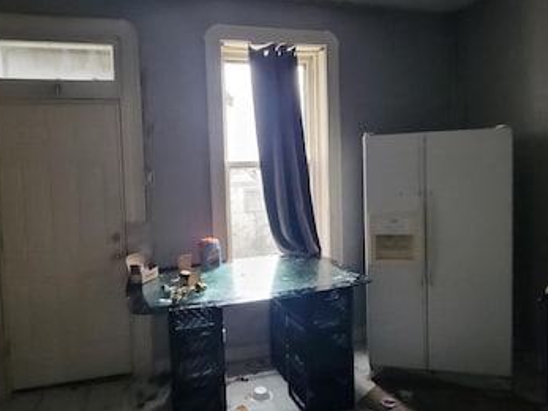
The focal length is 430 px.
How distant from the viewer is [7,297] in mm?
2638

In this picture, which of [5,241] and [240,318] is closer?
[5,241]

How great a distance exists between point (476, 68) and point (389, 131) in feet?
2.58

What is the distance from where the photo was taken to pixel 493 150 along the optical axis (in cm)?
258

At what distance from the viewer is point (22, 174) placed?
2.59 m

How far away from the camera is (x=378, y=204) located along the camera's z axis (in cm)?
275

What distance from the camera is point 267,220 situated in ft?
10.3

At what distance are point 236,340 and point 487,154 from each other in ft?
6.73

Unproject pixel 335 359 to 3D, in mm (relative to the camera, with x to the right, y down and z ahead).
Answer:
(340, 857, 2457)

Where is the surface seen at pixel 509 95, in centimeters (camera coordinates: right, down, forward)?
(162, -76, 306)

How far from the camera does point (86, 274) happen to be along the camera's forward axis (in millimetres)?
2753

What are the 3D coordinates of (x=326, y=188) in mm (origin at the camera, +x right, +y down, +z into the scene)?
(388, -126, 3279)

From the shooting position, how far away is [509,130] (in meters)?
2.56

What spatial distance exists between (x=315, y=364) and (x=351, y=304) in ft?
1.26

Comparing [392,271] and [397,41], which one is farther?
[397,41]

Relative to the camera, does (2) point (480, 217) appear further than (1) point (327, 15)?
No

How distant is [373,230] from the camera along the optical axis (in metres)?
2.77

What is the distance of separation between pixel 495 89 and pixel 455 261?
1.36 metres

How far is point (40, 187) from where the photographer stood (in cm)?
262

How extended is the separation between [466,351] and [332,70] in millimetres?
2071

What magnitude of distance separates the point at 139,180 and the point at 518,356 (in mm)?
2799
